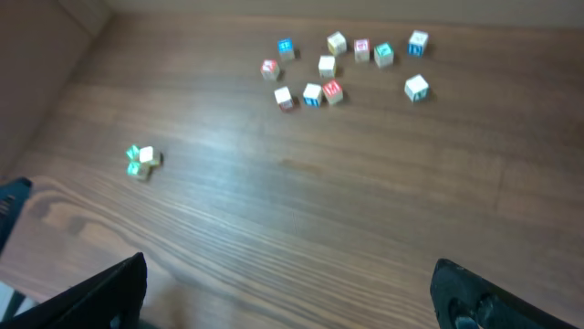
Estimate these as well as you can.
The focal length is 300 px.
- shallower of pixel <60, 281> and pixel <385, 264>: pixel <385, 264>
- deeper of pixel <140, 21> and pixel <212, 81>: pixel <140, 21>
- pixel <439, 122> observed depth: 54.3 cm
